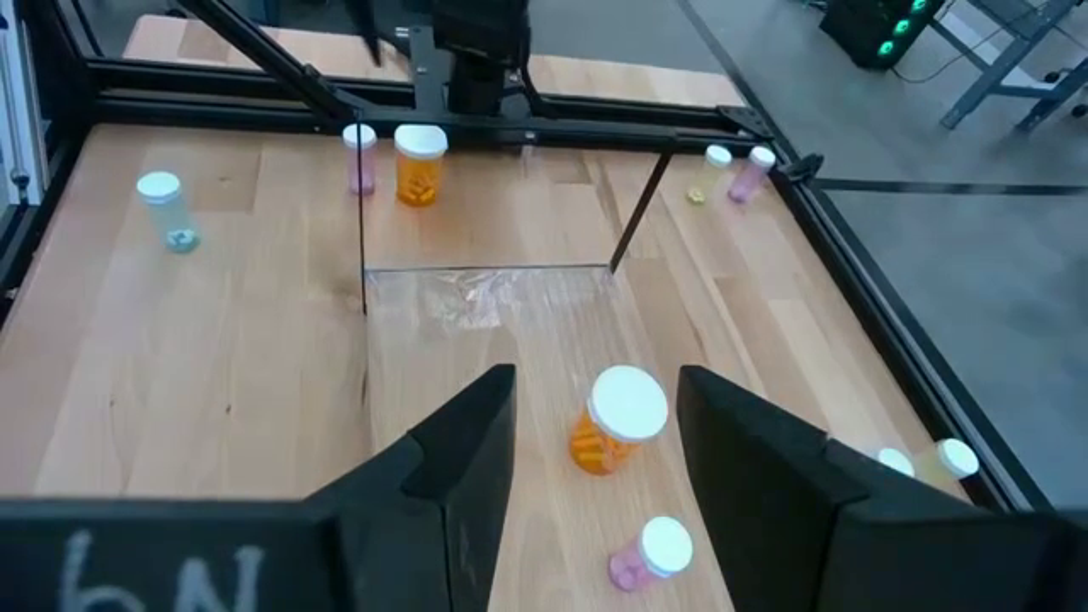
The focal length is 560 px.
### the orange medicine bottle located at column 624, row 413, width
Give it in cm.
3.9

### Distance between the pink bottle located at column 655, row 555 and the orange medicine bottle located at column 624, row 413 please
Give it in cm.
7.3

